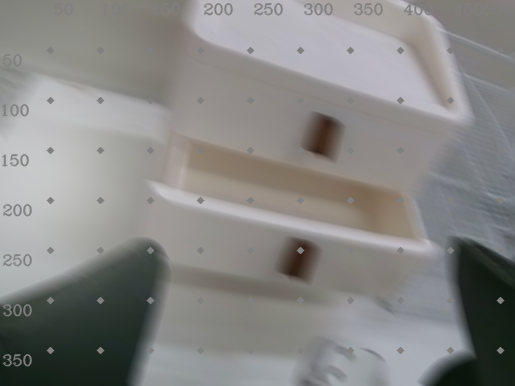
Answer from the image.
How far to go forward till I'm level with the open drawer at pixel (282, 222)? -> 16.1 centimeters
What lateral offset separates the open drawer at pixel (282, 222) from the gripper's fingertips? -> 2.7 centimeters to the left
